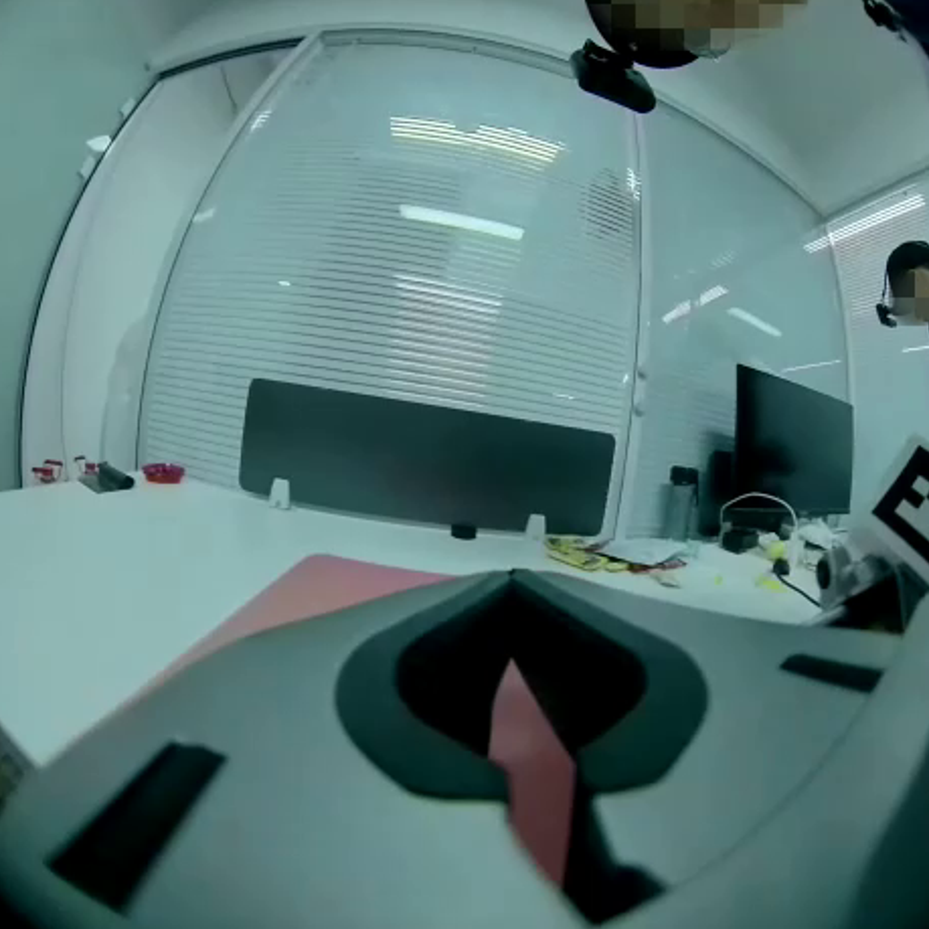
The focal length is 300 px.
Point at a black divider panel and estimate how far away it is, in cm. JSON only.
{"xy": [424, 458], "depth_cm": 58.9}
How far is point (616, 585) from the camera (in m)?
0.45
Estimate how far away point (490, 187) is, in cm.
66.5
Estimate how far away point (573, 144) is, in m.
0.72
